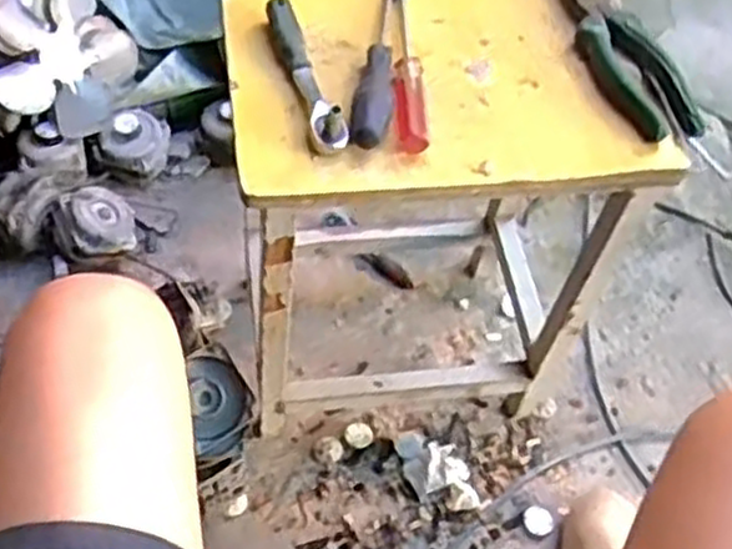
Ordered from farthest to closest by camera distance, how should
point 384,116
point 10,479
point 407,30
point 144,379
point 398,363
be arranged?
point 398,363 → point 407,30 → point 384,116 → point 144,379 → point 10,479

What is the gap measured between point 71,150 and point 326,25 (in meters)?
0.52

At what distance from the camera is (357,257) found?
3.707 feet

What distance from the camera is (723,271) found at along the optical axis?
3.844ft

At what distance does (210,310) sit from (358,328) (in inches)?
7.19

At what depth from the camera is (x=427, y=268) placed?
1.15 meters

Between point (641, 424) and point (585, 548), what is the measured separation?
19.9 centimetres

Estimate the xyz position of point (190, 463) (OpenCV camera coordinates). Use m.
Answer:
(-0.106, 0.114, 0.551)

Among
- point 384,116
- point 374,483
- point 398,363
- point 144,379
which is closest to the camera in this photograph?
point 144,379

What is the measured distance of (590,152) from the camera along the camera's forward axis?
674 mm

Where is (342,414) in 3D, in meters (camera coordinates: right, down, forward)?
(-0.026, 0.154, 1.007)

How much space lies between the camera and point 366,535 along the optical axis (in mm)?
942

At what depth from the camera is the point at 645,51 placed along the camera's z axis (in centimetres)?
74.5

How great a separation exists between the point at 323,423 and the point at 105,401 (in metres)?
0.50

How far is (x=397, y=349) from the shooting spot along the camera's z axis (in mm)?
1080

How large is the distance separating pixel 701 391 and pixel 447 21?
56.2cm

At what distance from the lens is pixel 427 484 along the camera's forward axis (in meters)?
0.96

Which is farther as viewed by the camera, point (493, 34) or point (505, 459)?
point (505, 459)

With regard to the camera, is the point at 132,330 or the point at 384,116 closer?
the point at 132,330

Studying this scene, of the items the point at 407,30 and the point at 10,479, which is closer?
the point at 10,479

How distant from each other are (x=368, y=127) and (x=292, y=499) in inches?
18.49

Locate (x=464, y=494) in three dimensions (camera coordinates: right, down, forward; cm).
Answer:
(10.0, 22.5, 93.8)

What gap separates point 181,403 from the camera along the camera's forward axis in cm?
56.1
